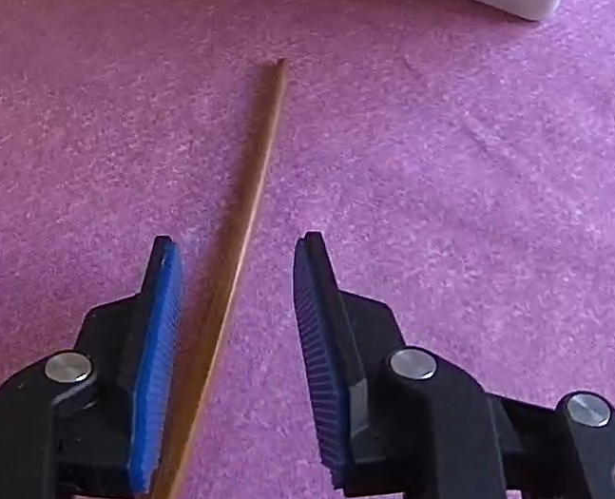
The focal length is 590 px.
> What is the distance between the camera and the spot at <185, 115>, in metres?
0.163 m
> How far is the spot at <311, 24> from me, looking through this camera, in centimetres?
17.1 cm
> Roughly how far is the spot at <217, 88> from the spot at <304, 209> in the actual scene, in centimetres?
4.5 cm
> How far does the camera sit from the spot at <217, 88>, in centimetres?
16.5 cm
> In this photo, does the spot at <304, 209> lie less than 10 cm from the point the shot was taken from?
nope
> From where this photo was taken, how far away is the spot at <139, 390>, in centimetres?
8.1 cm
